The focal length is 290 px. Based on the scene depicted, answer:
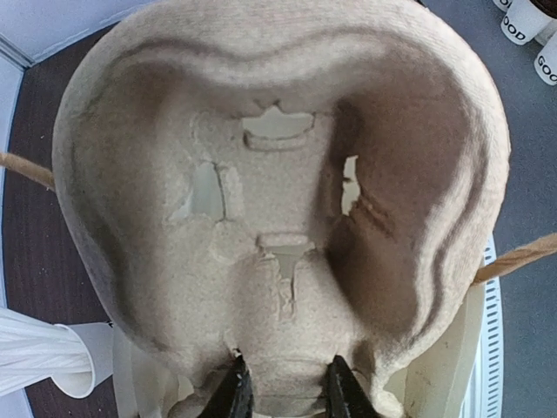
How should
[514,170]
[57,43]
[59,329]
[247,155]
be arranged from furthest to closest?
1. [57,43]
2. [514,170]
3. [59,329]
4. [247,155]

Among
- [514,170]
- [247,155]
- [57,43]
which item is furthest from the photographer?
[57,43]

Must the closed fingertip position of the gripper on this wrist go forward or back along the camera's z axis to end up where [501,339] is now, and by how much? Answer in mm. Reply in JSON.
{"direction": "forward", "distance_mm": 215}

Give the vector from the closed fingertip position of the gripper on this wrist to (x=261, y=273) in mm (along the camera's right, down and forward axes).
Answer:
(-10, -33, 9)

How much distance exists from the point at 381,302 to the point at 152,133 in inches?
3.18

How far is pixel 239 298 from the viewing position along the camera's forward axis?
0.097 meters

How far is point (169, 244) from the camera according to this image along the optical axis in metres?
0.081

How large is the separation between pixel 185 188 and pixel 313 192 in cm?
4.2

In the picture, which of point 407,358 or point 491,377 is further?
point 491,377

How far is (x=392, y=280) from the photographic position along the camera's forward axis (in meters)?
0.079

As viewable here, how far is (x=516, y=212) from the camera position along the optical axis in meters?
0.329

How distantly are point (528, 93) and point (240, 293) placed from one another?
1.810 feet

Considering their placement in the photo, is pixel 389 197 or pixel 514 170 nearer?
pixel 389 197

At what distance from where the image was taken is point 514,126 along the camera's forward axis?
1.132ft

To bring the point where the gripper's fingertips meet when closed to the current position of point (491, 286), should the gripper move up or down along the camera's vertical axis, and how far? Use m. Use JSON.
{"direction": "down", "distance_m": 0.039}

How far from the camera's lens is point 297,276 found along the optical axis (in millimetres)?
101

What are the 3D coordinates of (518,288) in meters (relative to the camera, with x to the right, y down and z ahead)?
(0.327, 0.100, 0.315)

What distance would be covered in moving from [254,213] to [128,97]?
2.37 inches

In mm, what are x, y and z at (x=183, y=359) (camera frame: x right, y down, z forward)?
(-32, 44, 81)

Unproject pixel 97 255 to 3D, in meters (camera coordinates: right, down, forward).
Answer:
(-0.047, 0.009, 0.062)

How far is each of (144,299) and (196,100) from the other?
54 mm

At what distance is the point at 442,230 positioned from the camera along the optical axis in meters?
0.061

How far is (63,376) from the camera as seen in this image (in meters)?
0.244

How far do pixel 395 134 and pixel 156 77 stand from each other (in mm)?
56

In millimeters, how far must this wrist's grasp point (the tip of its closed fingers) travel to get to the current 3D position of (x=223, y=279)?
40

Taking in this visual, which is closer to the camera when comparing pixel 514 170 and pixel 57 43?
pixel 514 170

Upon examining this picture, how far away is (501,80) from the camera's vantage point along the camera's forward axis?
356 mm
